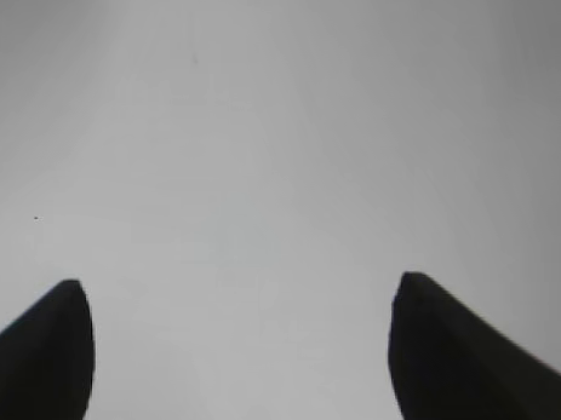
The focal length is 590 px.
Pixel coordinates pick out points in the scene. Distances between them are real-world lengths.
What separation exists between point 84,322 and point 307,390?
0.214 metres

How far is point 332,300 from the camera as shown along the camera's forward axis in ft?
0.995

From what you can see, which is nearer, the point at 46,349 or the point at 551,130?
the point at 46,349

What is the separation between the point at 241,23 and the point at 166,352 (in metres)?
0.166

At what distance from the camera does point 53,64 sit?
0.276m

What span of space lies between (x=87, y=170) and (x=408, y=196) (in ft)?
0.520

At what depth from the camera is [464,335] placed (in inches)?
3.73

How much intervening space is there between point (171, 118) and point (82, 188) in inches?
2.17

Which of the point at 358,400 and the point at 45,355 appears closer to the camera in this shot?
the point at 45,355

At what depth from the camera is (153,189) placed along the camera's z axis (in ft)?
0.944

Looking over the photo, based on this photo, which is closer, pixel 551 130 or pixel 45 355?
pixel 45 355

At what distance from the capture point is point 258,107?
28.7 cm

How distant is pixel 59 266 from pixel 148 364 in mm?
66

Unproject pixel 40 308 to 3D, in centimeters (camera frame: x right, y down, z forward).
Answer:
(-4.1, 1.7, 10.1)

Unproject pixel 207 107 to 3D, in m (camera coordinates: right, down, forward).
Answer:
(-0.035, -0.050, 0.285)

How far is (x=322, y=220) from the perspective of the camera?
0.976ft

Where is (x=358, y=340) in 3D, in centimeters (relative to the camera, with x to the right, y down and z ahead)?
(3.9, 6.7, 30.7)

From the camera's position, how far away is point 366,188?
29.7 cm

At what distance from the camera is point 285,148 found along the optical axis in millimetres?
291

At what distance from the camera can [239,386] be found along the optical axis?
304 millimetres

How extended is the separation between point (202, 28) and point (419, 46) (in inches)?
4.11
